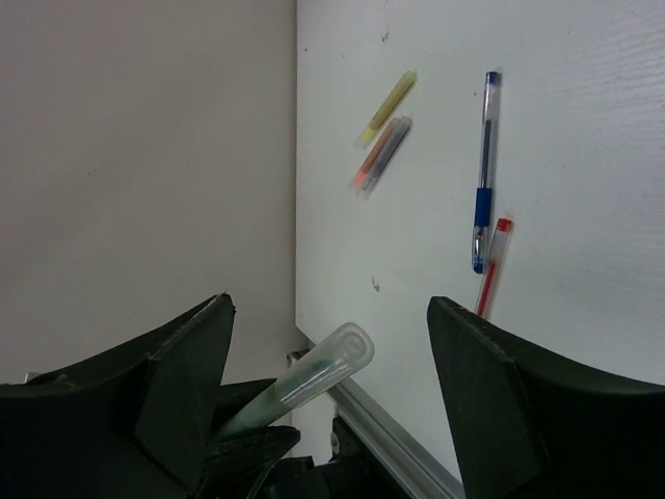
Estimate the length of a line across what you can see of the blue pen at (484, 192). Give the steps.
Real size ≈ 14.9 cm
Edges: (478, 272), (494, 71)
Size in the image = √((494 - 478)² + (272 - 71)²) = 202 px
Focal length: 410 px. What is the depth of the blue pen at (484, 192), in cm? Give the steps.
Depth = focal length × real size / size in the image = 410 × 14.9 / 202 = 30.2 cm
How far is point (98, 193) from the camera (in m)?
0.597
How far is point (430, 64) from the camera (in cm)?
36.5
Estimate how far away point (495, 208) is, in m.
0.303
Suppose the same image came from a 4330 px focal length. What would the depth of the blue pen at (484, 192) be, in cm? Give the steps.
Depth = focal length × real size / size in the image = 4330 × 14.9 / 202 = 319.4 cm
